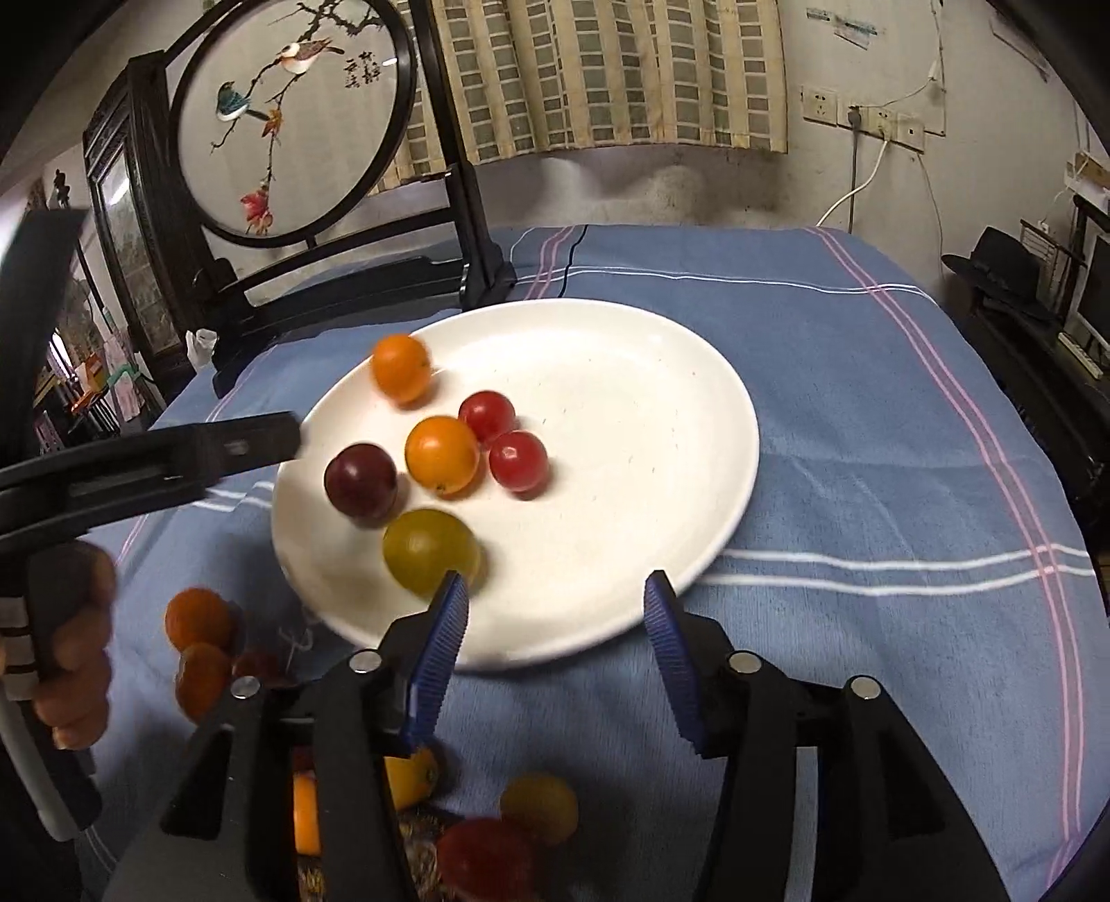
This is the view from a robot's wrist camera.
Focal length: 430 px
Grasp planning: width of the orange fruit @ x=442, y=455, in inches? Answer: Around 1.5 inches
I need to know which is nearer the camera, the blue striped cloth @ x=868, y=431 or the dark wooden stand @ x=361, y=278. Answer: The blue striped cloth
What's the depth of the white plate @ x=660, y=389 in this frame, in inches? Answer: Around 9.7 inches
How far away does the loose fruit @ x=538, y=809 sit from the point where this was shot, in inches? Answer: Around 4.0 inches
